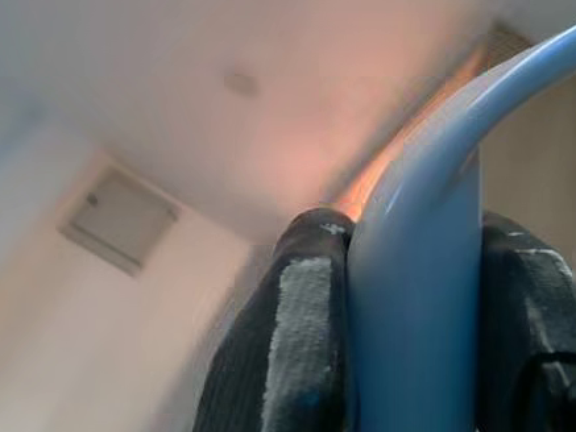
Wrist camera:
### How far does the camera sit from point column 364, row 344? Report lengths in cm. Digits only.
8

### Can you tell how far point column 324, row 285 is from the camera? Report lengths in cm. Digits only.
7

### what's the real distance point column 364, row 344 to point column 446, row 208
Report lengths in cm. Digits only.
2

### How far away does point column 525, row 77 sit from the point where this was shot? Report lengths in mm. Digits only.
68

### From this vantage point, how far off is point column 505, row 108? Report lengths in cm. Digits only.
7

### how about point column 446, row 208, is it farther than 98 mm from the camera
no

